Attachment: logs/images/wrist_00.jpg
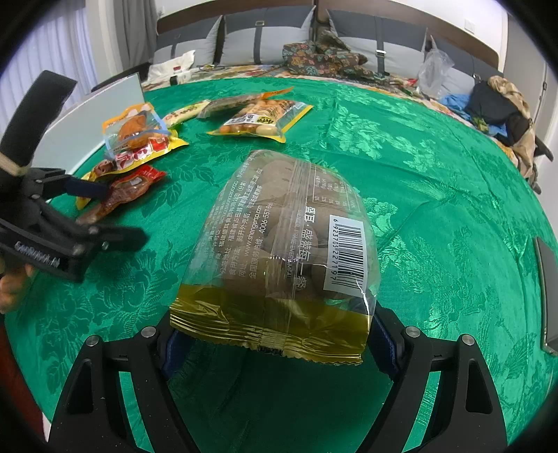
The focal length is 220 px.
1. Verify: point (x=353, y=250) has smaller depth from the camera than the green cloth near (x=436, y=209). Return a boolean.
true
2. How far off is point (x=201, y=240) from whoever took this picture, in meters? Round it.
about 0.08 meters
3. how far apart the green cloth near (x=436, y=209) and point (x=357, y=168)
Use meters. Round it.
about 0.09 meters
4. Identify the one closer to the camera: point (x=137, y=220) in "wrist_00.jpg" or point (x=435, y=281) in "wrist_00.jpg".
point (x=435, y=281) in "wrist_00.jpg"
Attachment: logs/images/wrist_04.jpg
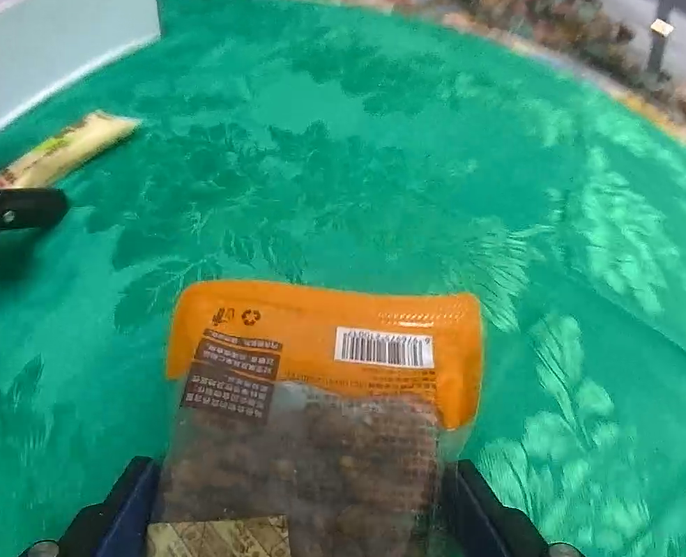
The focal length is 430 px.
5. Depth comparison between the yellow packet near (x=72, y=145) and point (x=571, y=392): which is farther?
the yellow packet near (x=72, y=145)
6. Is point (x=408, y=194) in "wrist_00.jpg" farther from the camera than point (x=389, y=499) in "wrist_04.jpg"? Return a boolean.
true
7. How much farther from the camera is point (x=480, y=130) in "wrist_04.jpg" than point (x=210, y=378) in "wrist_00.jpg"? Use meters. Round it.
0.16 meters
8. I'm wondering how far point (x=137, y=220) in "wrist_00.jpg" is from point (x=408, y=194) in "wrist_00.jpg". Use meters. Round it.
about 0.24 meters
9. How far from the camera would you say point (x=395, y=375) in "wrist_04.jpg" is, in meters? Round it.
about 0.12 meters
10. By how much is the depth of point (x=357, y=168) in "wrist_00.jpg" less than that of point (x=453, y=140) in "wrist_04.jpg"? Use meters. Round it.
0.04 meters
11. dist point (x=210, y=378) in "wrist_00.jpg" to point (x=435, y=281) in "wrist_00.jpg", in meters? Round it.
about 0.15 meters
